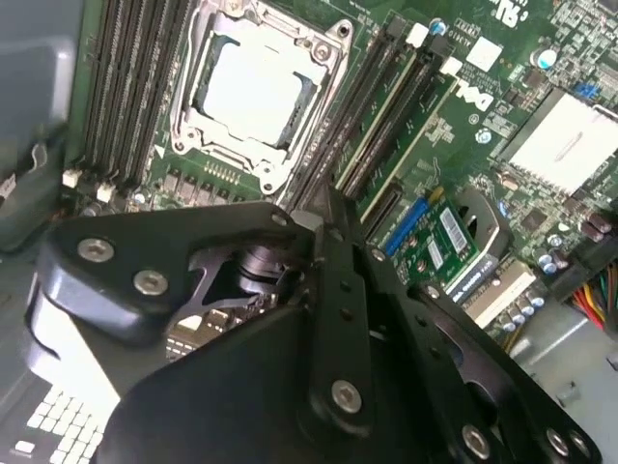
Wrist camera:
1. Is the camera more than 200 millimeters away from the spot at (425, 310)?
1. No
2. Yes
1
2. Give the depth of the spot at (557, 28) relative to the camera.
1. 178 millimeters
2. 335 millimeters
1
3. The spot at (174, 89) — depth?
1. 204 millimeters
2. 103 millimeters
1
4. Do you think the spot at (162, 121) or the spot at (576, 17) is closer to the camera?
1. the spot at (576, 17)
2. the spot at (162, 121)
1
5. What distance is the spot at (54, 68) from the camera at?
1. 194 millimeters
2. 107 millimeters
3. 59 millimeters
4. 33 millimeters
1
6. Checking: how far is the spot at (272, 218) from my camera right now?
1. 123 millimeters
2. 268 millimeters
1
